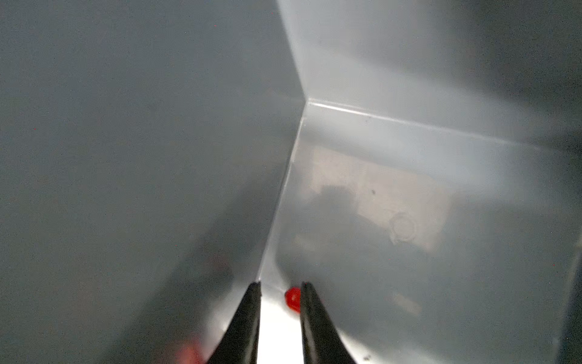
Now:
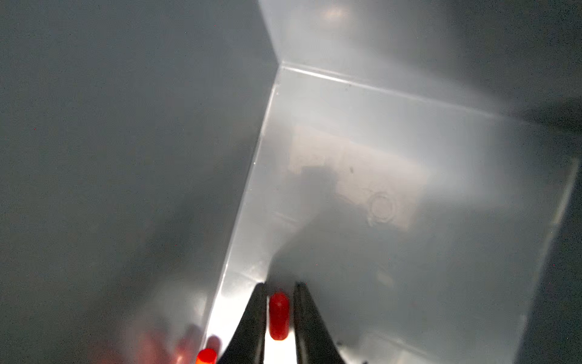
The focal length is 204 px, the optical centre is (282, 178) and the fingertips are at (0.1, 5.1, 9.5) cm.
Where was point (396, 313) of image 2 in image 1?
[420, 330]
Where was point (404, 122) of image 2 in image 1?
[422, 149]
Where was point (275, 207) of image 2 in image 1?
[302, 226]
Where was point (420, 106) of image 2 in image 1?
[437, 135]
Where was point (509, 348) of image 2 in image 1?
out of view
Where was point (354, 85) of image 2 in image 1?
[373, 117]
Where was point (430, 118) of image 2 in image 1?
[447, 145]
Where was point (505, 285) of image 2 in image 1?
[533, 307]
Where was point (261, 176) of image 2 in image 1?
[290, 197]
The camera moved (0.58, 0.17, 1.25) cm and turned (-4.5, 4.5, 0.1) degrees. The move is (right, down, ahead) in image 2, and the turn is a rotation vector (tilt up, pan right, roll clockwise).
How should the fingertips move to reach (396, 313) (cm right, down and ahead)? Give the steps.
Same point in image 1: (420, 330)
Lens distortion: small, but non-square pixels can throw off triangulation
Depth ≈ 8.8 cm
Right of the camera ≈ 4.9 cm
Down from the camera ≈ 5.4 cm
From the fingertips = (right, down, depth) − fingertips = (4.9, 5.4, 8.8) − (0.1, 5.1, 9.5) = (4.8, 0.3, -0.7) cm
Would the fingertips close on that exact spot? maybe
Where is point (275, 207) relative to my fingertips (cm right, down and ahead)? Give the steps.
Same point in image 1: (302, 226)
Lens distortion: small
Corrected for the turn = (302, 226) rotated by (4.5, -4.5, -0.1) degrees = (286, 209)
Disparity in x = 286 − 275 = 11 px
Pixels from centre = 286 − 282 = 4 px
Depth = (focal length × move right − pixels from centre × move ahead) ÷ disparity = (204 × 0.58 − 4 × 1.25) ÷ 11 = (118.32 − 5) ÷ 11 = 113.32 ÷ 11 = 10.3 cm
Right of the camera ≈ -0.4 cm
Down from the camera ≈ 1.3 cm
From the fingertips = (right, down, depth) − fingertips = (-0.4, 1.3, 10.3) − (0.1, 5.1, 9.5) = (-0.5, -3.8, 0.8) cm
Would the fingertips close on that exact spot? no
